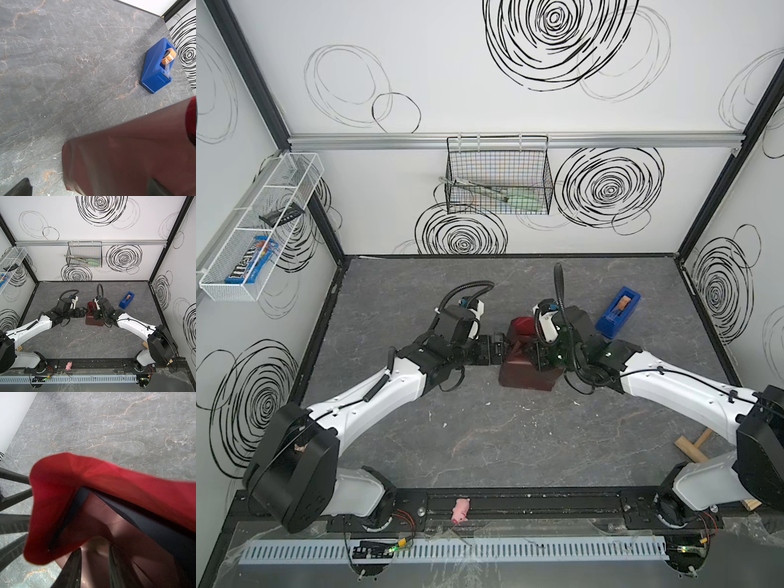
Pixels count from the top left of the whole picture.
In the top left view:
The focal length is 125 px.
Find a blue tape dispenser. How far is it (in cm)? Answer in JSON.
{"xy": [156, 66], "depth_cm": 35.4}
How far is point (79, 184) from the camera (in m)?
0.174
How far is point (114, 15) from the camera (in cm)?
41.1
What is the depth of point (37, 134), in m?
0.216
